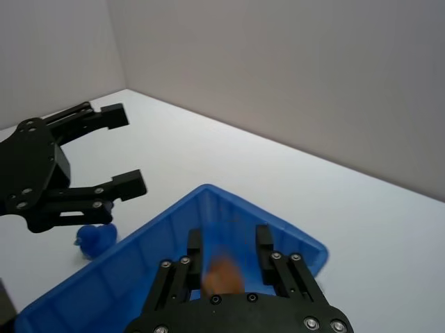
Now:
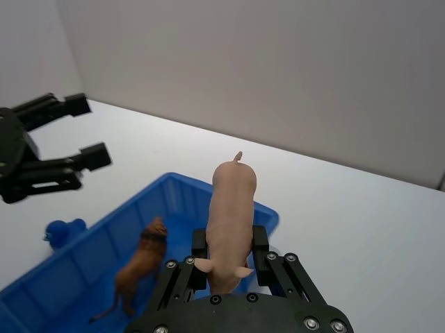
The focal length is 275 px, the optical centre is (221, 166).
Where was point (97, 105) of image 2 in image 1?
[137, 96]
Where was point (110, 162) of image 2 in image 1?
[145, 192]
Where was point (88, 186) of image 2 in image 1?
hidden
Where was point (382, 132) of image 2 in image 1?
out of view
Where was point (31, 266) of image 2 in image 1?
[62, 268]
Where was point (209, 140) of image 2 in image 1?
[249, 144]
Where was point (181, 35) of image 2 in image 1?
[228, 30]
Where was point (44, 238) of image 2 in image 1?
[75, 243]
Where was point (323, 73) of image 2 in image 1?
[390, 82]
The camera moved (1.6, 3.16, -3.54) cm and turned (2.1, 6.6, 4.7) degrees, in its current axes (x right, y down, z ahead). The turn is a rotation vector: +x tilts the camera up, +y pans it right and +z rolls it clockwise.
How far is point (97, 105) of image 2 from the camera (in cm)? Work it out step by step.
Match in image 1: (137, 96)
Lens distortion: small
Corrected for the turn = (137, 96) rotated by (-2.1, -6.6, -4.7) degrees = (96, 112)
Parallax in y = 112 - 105 = 7 px, too small to triangulate
Depth ~ 82.2 cm
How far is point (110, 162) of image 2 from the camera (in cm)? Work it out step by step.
Match in image 1: (145, 192)
Lens distortion: small
Corrected for the turn = (145, 192) rotated by (-2.1, -6.6, -4.7) degrees = (112, 211)
Parallax in y = 211 - 162 = 49 px
Pixels from centre = 211 - 166 = 45 px
Depth = (focal length * move down - pixels from centre * move ahead) / parallax = (275 * 3.16 - 45 * (-3.54)) / 49 = (869 - (-159.3)) / 49 = 1028.3 / 49 = 21.0 cm
